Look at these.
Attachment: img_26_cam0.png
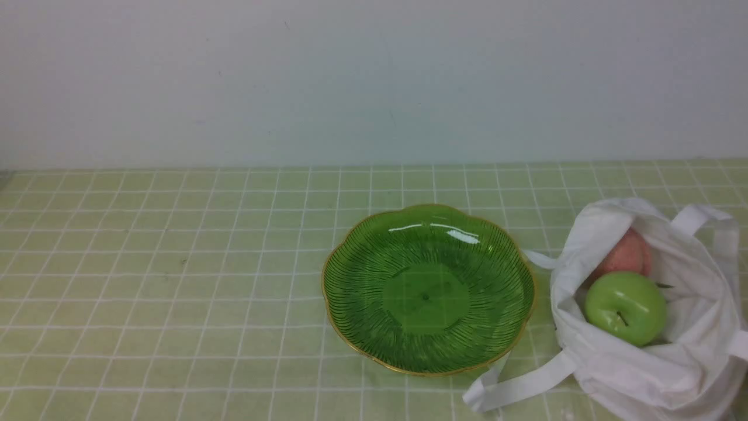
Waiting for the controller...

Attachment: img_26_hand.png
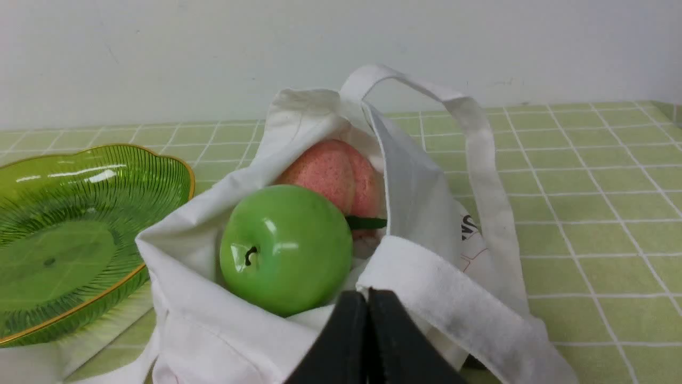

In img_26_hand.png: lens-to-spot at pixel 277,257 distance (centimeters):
27.4
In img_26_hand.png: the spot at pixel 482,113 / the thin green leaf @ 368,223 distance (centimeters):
11.2
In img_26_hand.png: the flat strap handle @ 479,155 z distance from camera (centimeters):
35.4
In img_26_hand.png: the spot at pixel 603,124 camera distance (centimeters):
53.7
